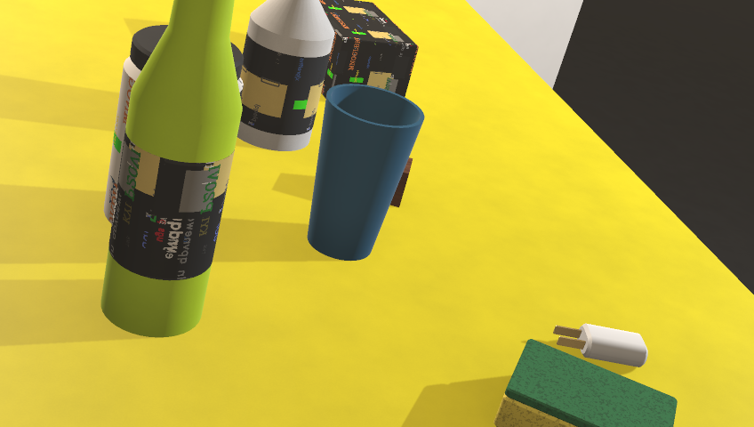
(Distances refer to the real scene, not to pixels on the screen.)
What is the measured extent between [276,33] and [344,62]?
0.517 ft

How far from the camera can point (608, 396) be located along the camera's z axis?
603 millimetres

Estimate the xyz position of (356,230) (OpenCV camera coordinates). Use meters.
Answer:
(-0.014, 0.012, 0.710)

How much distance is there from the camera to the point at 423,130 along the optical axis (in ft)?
3.177

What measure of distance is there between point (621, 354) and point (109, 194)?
355mm

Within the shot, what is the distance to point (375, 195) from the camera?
2.284ft

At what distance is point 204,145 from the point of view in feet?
1.775

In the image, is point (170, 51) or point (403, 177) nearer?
point (170, 51)

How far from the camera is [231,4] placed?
1.731 ft

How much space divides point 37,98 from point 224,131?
13.61 inches

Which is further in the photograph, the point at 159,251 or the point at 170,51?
the point at 159,251

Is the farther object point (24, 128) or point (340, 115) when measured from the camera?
point (24, 128)

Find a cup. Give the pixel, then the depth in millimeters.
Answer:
[359,166], 681 millimeters

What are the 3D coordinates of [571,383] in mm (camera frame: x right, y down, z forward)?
(114, 100, 605)

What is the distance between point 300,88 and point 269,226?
14.3cm

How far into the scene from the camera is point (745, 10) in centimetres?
508.1

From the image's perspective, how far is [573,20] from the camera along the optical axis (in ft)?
9.253

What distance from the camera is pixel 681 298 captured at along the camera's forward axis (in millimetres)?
798
